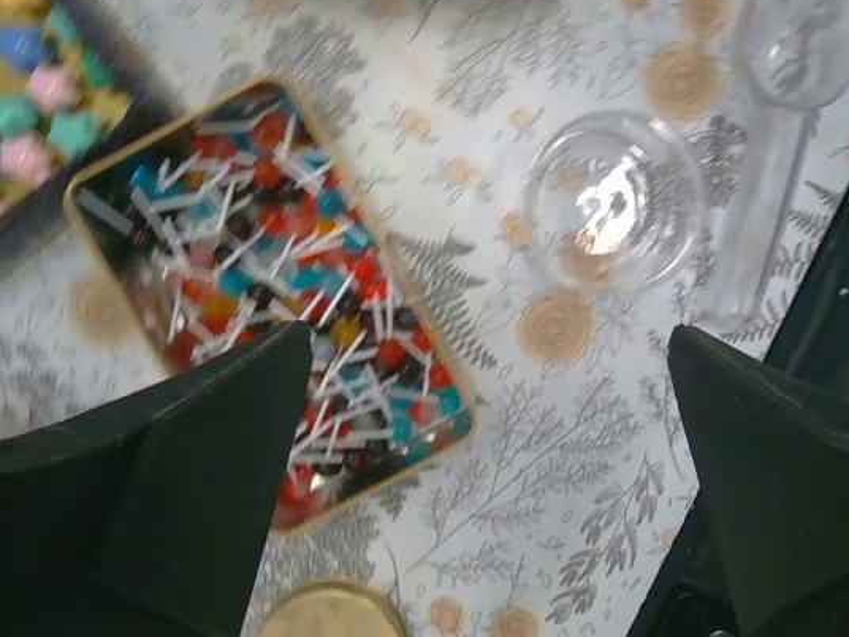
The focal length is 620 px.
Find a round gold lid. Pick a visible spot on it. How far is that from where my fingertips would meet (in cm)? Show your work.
Where the fingertips would meet: pixel (488, 337), depth ≈ 14.9 cm
Round gold lid: pixel (336, 606), depth ≈ 33.2 cm
Ahead = object depth - fingertip depth = 33.2 - 14.9 = 18.3 cm
Right of the fingertips ≈ -8.4 cm
Down from the fingertips ≈ 16.7 cm
Total distance = sqrt(ahead^2 + right^2 + down^2) = sqrt(18.3^2 + (-8.4)^2 + 16.7^2) = 26.2 cm
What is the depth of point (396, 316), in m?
0.318
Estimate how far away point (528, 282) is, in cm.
33.4
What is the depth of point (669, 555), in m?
0.352
